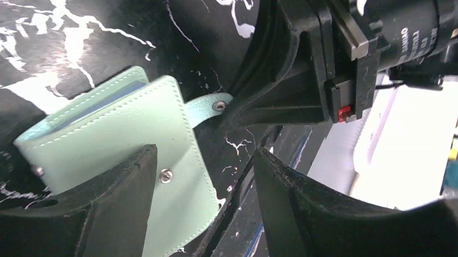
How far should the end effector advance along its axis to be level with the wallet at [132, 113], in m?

Around 0.012 meters

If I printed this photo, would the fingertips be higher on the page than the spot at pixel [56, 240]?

Yes

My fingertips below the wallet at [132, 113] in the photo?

Yes

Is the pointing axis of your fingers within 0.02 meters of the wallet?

No

